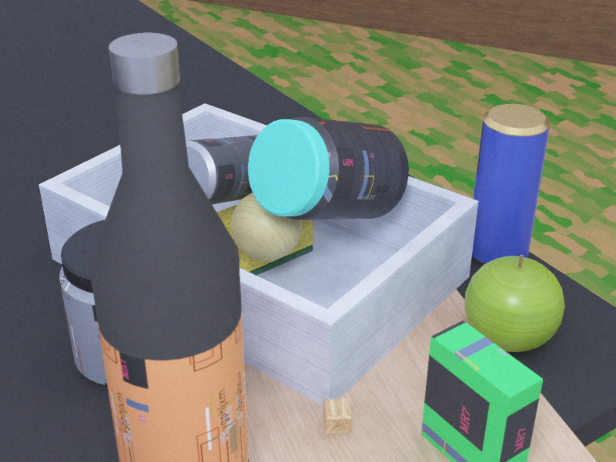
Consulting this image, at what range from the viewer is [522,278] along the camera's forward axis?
654 mm

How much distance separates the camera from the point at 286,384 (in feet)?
2.147

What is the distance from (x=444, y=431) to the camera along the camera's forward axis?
0.588 meters

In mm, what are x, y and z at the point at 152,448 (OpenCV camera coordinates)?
(-84, 117, 487)

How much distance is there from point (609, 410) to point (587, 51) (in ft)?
10.230

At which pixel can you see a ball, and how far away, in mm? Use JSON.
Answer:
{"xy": [262, 231], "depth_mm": 698}

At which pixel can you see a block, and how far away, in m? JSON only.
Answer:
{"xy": [337, 416], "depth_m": 0.606}

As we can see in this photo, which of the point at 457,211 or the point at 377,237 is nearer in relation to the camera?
the point at 457,211

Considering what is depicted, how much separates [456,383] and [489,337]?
11.4 cm

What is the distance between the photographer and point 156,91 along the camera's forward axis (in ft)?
1.307

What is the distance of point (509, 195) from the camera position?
0.734 meters

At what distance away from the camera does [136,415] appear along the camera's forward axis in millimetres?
477

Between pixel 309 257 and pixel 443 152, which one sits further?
pixel 443 152

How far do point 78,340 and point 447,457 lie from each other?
26.7 centimetres

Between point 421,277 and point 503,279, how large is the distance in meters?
0.064

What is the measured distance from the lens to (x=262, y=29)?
3822 millimetres

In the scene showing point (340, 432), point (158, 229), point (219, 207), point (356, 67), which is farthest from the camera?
point (356, 67)

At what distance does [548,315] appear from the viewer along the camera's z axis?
650 millimetres

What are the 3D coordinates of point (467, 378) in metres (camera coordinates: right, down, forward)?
(0.097, 0.089, 0.548)
